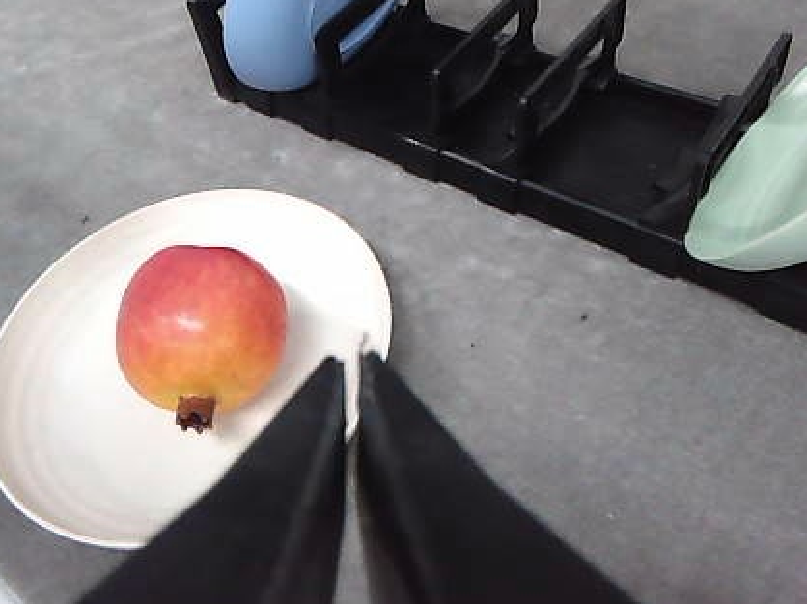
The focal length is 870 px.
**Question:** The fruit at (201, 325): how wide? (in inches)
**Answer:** Approximately 3.1 inches.

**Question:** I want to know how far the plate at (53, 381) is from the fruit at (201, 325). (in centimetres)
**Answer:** Approximately 10.5 centimetres.

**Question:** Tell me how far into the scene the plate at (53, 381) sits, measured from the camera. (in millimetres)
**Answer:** Approximately 437 millimetres.

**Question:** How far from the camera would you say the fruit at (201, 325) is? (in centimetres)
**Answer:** Approximately 38.4 centimetres.

